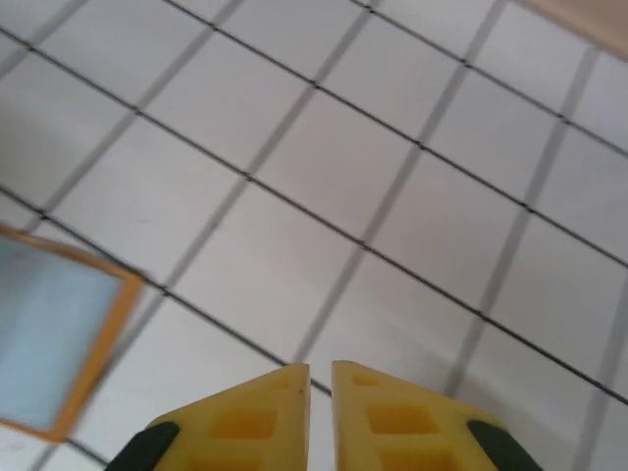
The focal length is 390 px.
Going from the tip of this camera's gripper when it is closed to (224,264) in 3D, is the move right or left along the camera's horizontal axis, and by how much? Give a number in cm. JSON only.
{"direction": "left", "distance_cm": 6.4}

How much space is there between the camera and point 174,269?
0.858 feet

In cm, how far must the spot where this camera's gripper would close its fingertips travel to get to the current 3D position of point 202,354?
17.6

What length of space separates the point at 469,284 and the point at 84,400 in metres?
0.266

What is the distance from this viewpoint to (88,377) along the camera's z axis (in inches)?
9.14

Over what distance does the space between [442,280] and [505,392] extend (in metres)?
0.087

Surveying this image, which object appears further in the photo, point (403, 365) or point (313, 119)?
point (313, 119)

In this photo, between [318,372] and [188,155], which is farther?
[188,155]

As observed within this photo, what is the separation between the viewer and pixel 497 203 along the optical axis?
0.307m

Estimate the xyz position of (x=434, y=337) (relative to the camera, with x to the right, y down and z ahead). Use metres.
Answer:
(0.084, 0.068, 0.270)

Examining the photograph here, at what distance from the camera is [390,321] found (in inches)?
10.61

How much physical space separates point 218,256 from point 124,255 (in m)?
0.062

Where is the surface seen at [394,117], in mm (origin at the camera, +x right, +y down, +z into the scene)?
(67, -101, 318)

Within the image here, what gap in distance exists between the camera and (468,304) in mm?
280

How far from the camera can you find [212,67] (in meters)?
0.311

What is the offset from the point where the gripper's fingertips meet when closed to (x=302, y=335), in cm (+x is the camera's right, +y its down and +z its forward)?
(-0.9, 2.9, 16.7)

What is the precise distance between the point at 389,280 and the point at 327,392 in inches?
3.46

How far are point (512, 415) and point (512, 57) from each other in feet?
1.000

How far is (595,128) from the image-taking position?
1.120 ft

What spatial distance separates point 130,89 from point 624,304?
415 mm

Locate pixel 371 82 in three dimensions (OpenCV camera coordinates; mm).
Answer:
(49, -132, 325)

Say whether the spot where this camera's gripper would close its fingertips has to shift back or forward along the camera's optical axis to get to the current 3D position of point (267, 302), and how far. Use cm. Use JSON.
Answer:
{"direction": "forward", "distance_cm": 17.0}

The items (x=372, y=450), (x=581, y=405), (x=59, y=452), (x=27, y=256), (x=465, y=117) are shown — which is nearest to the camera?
(x=372, y=450)

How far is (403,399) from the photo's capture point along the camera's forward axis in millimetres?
71

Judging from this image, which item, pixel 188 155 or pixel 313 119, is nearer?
pixel 188 155

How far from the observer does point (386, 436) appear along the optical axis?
60 millimetres

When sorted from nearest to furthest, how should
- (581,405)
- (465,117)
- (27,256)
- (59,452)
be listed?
(59,452), (27,256), (581,405), (465,117)
